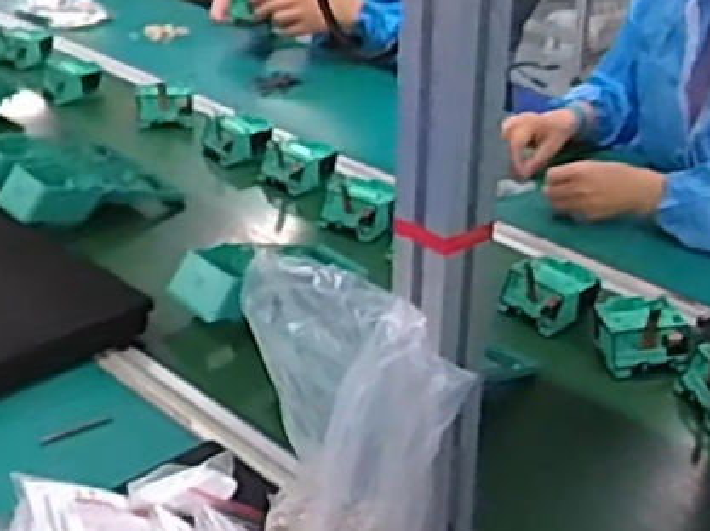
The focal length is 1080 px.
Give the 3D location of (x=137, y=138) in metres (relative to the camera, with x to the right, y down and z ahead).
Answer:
(-0.284, -0.164, 1.465)

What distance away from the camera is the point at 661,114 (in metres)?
1.261

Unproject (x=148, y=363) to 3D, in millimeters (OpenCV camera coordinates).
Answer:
(-176, 85, 946)

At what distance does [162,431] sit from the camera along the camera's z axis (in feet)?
2.805

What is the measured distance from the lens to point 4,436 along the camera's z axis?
0.859 m

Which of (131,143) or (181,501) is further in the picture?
(131,143)

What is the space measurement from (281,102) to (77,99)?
27.7 centimetres

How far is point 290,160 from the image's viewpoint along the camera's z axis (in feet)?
4.172

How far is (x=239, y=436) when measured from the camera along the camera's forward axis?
2.782 feet

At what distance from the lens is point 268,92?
157.7cm

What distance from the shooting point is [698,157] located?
3.883 feet

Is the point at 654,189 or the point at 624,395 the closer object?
the point at 624,395

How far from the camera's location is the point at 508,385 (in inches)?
36.29

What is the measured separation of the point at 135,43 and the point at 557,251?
3.132ft

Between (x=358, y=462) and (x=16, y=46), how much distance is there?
49.71 inches

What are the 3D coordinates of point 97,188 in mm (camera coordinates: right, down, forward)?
(-278, -83, 1217)

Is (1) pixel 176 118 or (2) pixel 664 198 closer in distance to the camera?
(2) pixel 664 198

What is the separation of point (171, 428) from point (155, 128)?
0.688m

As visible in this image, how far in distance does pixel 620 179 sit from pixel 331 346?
2.141 ft

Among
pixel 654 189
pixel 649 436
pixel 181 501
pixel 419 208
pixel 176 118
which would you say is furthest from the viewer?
pixel 176 118

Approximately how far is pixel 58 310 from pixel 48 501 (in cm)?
37.7

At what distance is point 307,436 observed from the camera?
649 mm

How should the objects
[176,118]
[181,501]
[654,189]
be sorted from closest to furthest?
[181,501]
[654,189]
[176,118]
